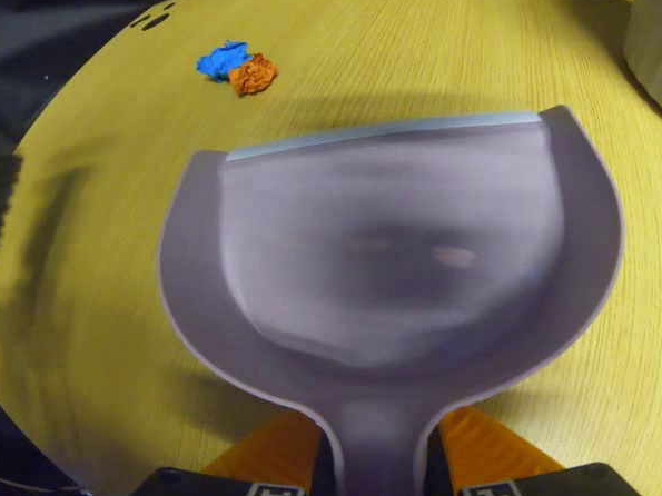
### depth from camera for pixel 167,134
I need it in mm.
246

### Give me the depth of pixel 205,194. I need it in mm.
185

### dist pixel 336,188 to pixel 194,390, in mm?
139

